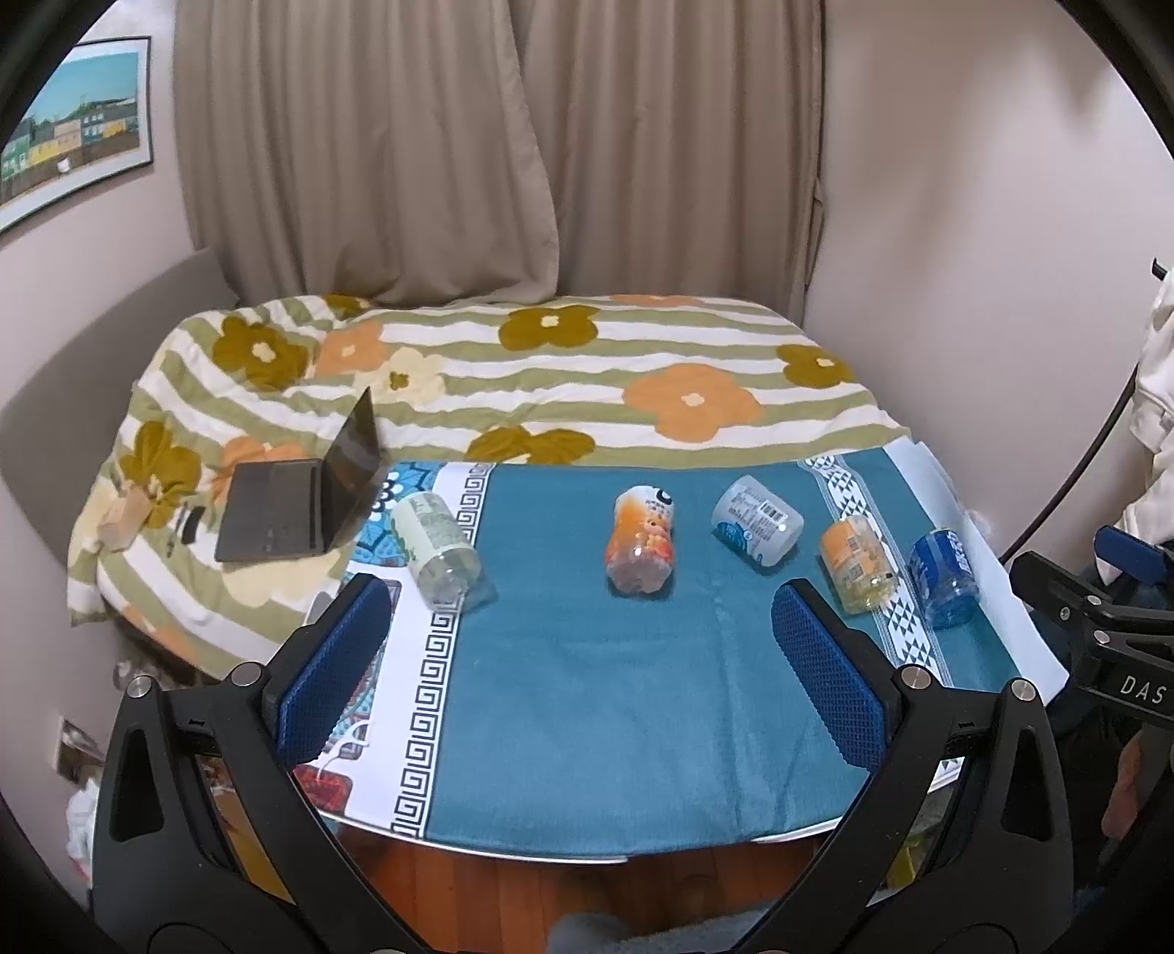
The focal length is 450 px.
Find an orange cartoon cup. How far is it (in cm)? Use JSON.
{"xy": [640, 539], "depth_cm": 37.4}
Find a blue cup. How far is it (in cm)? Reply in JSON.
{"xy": [942, 576], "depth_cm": 32.4}
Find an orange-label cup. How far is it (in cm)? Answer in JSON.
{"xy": [858, 564], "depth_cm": 34.7}
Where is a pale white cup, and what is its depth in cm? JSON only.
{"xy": [755, 519], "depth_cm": 39.6}
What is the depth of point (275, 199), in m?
1.073
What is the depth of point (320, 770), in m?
0.247
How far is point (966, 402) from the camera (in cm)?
76.5
